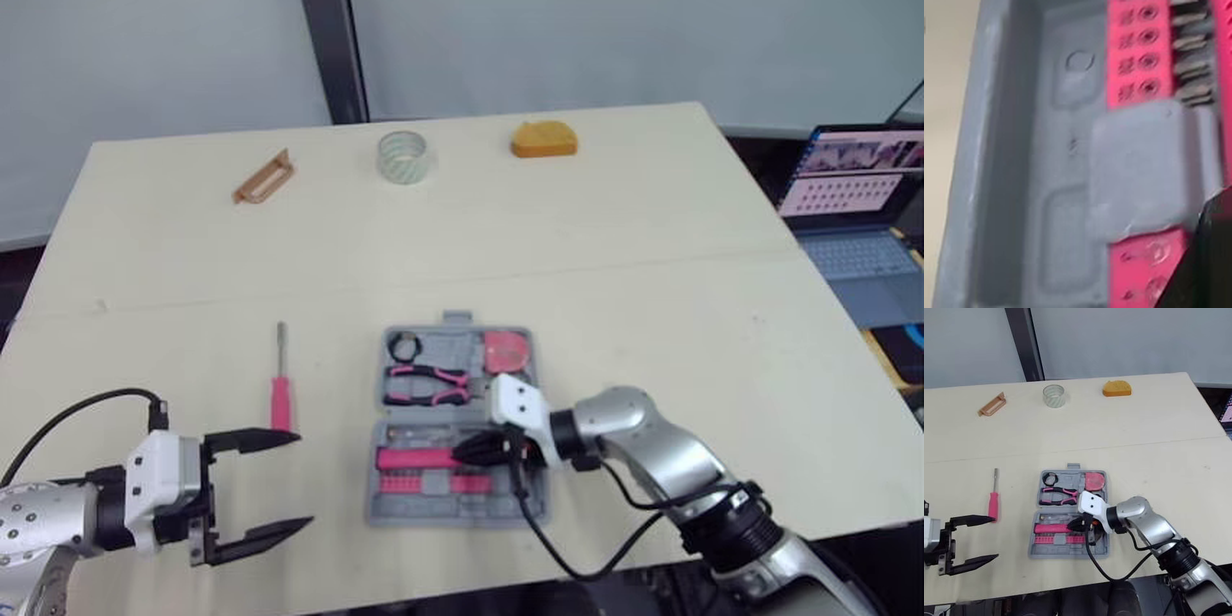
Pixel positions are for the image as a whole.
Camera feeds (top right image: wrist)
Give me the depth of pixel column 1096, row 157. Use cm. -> 13.6cm.
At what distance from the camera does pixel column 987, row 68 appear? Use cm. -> 16.1cm.
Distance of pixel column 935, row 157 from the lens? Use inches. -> 7.3in.
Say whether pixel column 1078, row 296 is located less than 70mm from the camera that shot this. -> No.
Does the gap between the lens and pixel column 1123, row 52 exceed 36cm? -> No.
